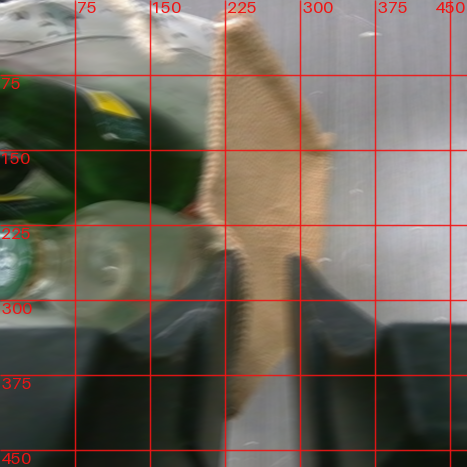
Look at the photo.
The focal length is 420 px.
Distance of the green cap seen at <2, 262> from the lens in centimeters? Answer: 13.4 cm
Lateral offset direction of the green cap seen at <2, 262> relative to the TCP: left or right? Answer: Left
